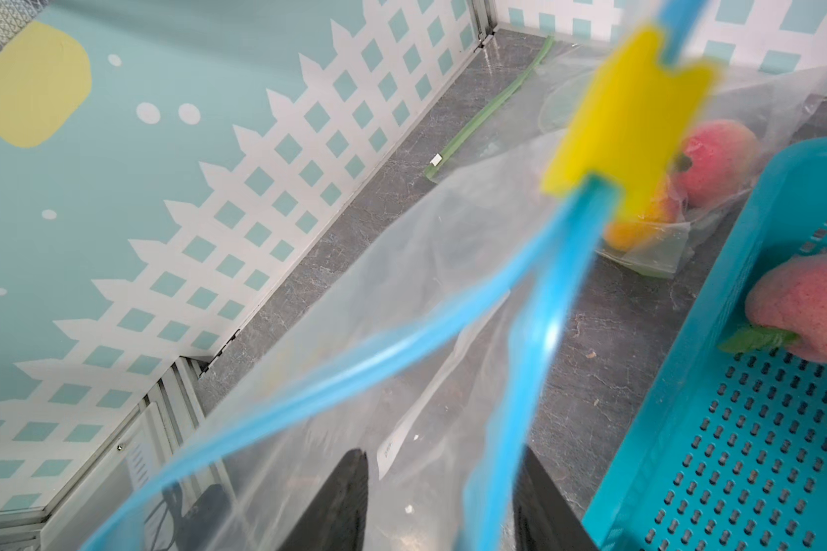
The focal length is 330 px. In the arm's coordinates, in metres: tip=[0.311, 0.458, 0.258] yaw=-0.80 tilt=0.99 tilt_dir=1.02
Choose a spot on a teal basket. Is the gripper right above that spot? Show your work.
Teal basket: at (770, 461)
Going straight down, the gripper lands at: (532, 477)
Gap right in the image ≈ 0.172 m
Gap up in the image ≈ 0.011 m
Image right, in the arm's axes = (cos(yaw), sin(yaw)) = (cos(-0.80), sin(-0.80)) = (0.697, -0.717)
Image up, in the arm's axes = (-sin(yaw), cos(yaw)) = (0.717, 0.697)
Move = gap right × image right + gap up × image up = 0.172 × (0.697, -0.717) + 0.011 × (0.717, 0.697) = (0.128, -0.116) m
Target = tip + move = (0.311, 0.458) + (0.128, -0.116) = (0.439, 0.342) m
Distance to move = √(0.128² + (-0.116)²) = 0.173 m
Lined up (within 0.02 m)? 0.173 ≥ 0.02, so no
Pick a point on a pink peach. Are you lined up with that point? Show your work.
Pink peach: at (825, 309)
Going straight down, the gripper lands at: (532, 477)
Gap right in the image ≈ 0.205 m
Gap up in the image ≈ 0.092 m
Image right, in the arm's axes = (cos(yaw), sin(yaw)) = (cos(-0.80), sin(-0.80)) = (0.697, -0.717)
Image up, in the arm's axes = (-sin(yaw), cos(yaw)) = (0.717, 0.697)
Move = gap right × image right + gap up × image up = 0.205 × (0.697, -0.717) + 0.092 × (0.717, 0.697) = (0.209, -0.083) m
Target = tip + move = (0.311, 0.458) + (0.209, -0.083) = (0.520, 0.375) m
Distance to move = √(0.209² + (-0.083)²) = 0.225 m
Lined up (within 0.02 m)? 0.225 ≥ 0.02, so no
